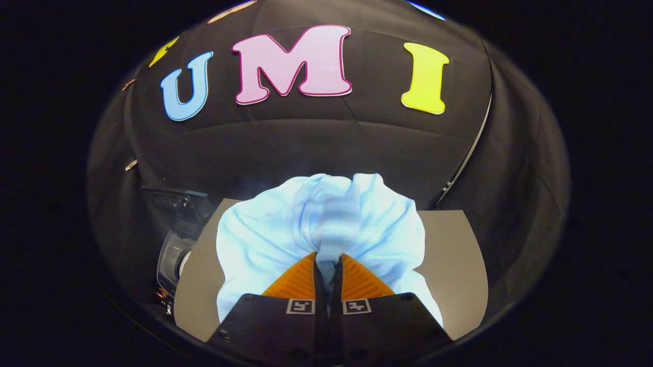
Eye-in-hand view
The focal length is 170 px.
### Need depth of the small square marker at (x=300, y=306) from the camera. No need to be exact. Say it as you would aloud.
six centimetres

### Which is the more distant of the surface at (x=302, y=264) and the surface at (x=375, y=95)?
the surface at (x=375, y=95)

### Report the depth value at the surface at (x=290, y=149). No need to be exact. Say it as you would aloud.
fifty-two centimetres

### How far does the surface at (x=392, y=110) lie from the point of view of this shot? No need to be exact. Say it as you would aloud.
forty-one centimetres

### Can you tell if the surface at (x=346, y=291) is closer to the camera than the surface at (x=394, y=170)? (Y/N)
Y

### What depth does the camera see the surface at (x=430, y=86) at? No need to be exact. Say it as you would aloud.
thirty-three centimetres

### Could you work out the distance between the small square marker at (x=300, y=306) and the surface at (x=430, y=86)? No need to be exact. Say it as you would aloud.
fifty-nine centimetres

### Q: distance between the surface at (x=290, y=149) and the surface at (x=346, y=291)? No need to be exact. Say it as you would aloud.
fifty-one centimetres

